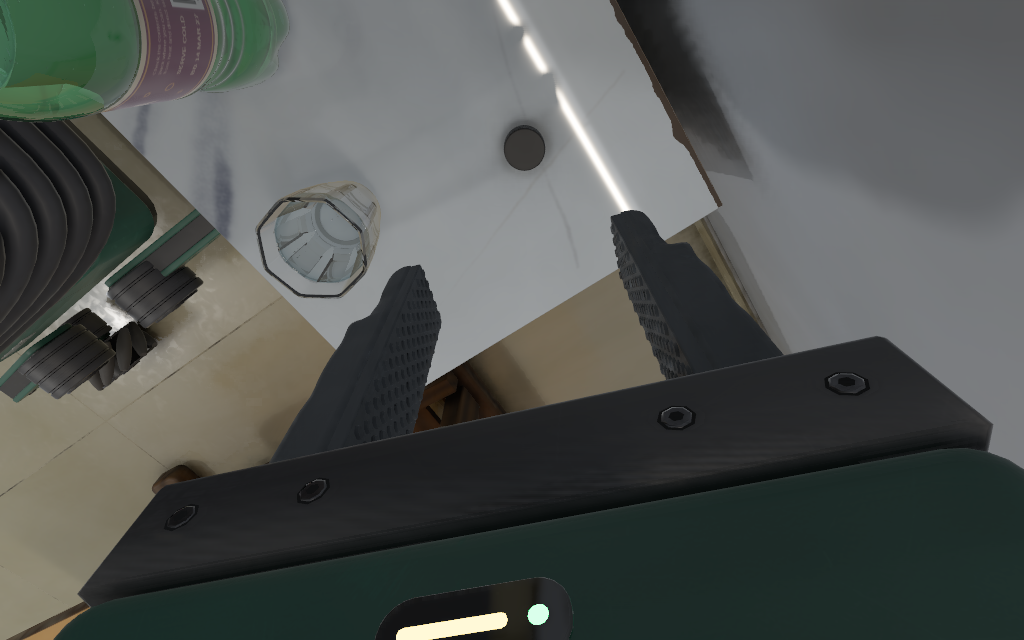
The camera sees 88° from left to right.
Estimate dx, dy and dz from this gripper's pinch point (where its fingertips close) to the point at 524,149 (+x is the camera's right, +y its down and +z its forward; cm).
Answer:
(0.6, -10.8, 20.3)

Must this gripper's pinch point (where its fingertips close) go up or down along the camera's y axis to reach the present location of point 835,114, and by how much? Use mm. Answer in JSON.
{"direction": "up", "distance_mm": 78}

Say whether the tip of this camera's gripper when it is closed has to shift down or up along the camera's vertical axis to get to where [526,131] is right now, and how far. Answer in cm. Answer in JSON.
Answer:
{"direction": "up", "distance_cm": 11.9}

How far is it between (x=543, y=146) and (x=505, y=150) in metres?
0.028

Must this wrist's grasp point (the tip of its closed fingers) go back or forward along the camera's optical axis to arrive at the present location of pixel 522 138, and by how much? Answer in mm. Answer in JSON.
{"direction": "forward", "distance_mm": 199}

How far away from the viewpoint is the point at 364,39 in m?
0.370

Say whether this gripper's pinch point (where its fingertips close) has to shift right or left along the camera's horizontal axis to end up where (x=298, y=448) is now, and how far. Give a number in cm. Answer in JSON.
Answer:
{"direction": "left", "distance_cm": 4.5}

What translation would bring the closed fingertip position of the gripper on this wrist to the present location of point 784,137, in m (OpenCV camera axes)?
(0.161, -0.093, 0.133)

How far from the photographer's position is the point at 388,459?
76 mm

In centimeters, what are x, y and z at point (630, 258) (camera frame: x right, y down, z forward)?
(3.3, -1.7, 14.6)

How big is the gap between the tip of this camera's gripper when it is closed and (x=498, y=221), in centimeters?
25.4

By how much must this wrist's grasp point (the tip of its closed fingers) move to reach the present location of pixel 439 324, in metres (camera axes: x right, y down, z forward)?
(-0.029, 0.019, 0.002)

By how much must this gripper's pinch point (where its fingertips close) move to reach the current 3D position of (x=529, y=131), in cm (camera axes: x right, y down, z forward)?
(0.9, -11.9, 19.7)

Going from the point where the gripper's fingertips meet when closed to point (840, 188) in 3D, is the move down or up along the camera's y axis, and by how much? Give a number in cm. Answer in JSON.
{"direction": "up", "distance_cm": 5.4}

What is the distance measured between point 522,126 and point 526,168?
3.0cm

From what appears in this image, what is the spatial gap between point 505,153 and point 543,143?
29mm

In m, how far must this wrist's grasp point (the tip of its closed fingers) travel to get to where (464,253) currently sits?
0.265

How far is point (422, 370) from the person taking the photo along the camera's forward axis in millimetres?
159

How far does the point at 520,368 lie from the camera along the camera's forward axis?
3.337ft

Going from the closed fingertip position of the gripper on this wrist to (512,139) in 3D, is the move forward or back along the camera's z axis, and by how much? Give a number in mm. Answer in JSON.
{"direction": "forward", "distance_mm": 200}
